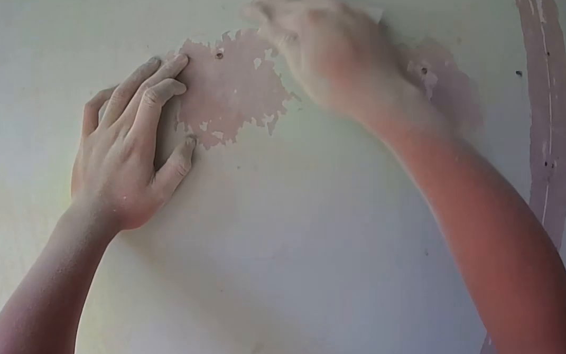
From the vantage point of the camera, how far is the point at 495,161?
34.3cm

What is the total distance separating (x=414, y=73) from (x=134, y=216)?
318 mm

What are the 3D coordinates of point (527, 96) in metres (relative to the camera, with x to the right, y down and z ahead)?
(0.336, -0.124, 0.342)

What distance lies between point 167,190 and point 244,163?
0.08 m

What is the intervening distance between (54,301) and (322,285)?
0.855 ft

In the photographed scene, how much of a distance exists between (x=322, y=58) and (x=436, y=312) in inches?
12.79

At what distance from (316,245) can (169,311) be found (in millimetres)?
176

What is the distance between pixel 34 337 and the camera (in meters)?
0.16

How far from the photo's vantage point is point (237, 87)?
30.6cm

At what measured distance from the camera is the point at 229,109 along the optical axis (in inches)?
12.05

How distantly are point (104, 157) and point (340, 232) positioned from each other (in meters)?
0.24

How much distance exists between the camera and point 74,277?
0.21 meters

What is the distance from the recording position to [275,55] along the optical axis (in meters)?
0.30

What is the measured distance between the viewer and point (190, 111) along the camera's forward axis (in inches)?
11.93

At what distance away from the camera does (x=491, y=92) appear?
33.5 centimetres

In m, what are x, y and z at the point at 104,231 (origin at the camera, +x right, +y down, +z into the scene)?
(-0.157, 0.045, 0.253)

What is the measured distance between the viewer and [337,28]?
0.761 feet

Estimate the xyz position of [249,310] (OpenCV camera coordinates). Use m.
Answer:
(-0.034, 0.143, 0.326)
